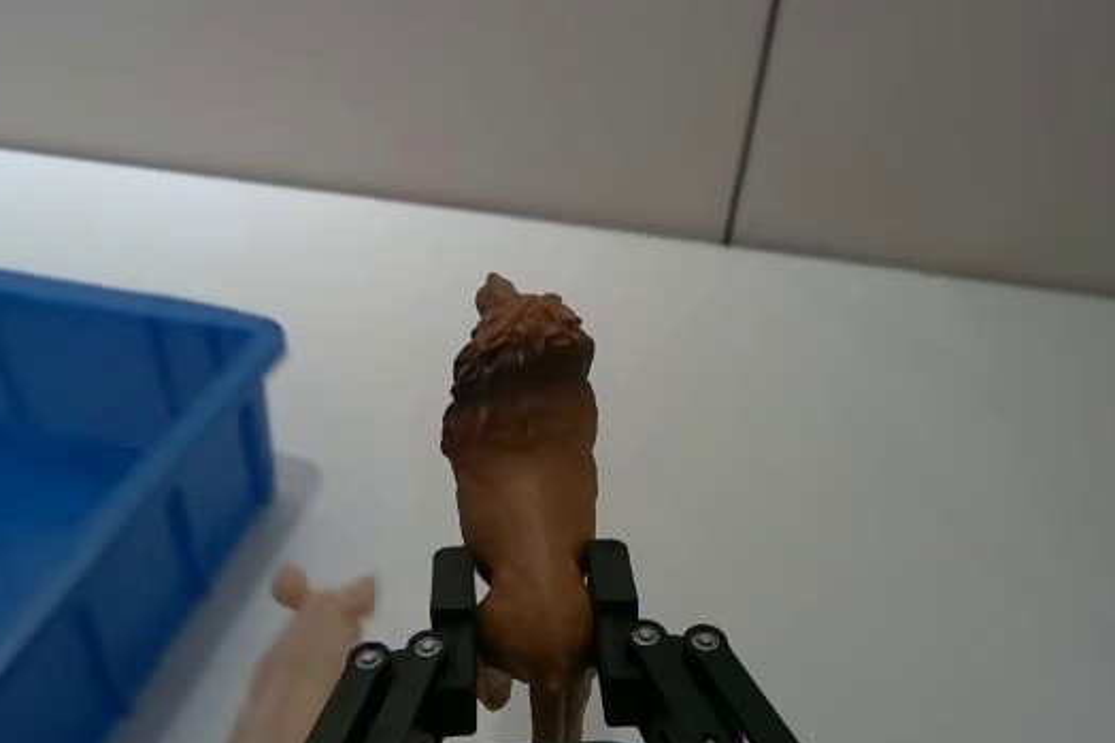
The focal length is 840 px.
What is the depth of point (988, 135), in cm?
47.6
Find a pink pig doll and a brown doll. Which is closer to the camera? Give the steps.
Pink pig doll: at (281, 699), depth ≈ 20.7 cm
Brown doll: at (522, 452), depth ≈ 16.8 cm
Compare the depths: 16.8 < 20.7
Answer: brown doll
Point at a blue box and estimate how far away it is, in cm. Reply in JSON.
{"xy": [67, 301], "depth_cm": 31.4}
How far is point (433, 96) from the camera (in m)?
0.536
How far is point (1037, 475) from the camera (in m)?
0.366
